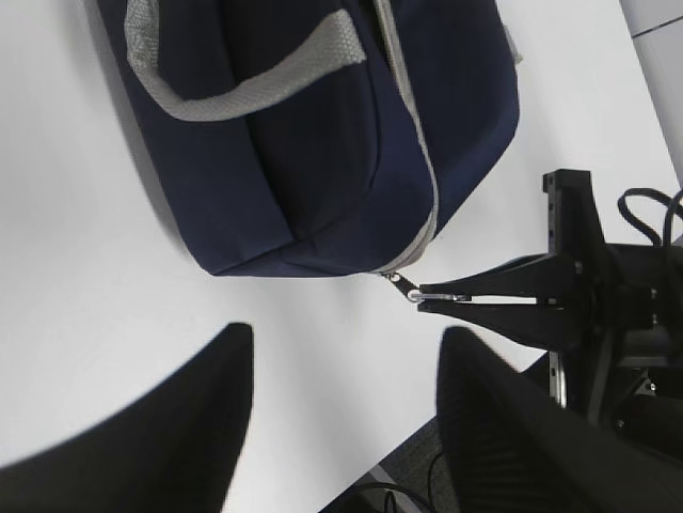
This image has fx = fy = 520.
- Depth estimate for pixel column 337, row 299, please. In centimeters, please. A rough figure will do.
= 43
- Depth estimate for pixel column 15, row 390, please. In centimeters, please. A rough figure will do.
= 32
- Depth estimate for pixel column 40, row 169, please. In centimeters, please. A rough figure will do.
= 34
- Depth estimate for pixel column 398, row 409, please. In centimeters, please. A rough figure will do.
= 45
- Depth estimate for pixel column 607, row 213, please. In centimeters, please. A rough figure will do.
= 61
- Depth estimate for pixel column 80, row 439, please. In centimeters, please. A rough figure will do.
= 7
